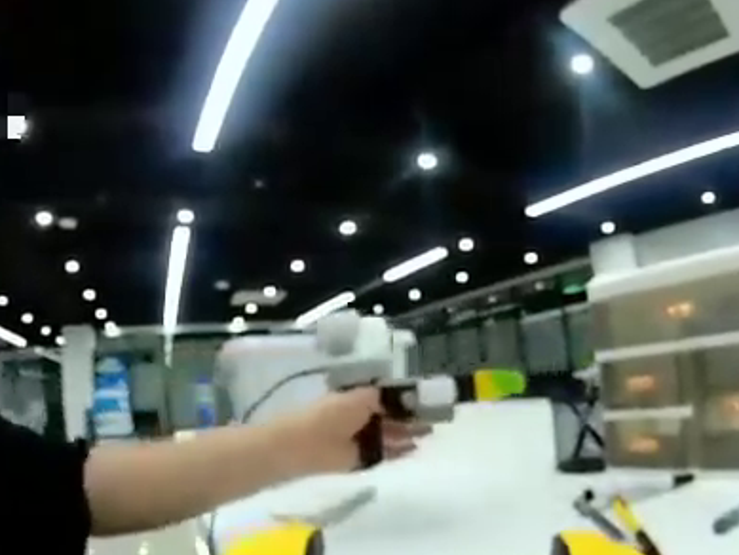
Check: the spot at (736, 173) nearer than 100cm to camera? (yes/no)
No
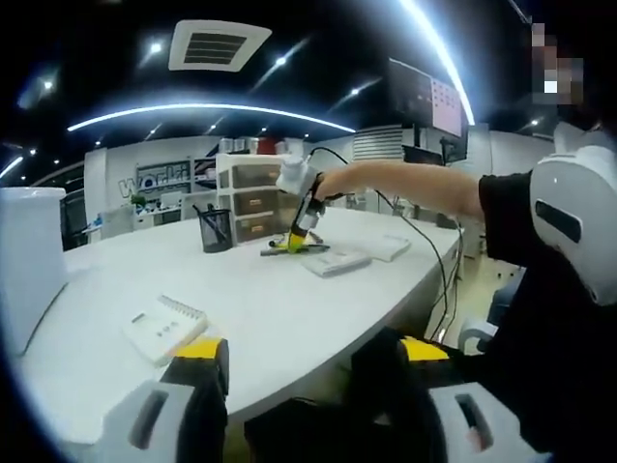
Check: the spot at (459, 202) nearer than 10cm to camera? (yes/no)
No
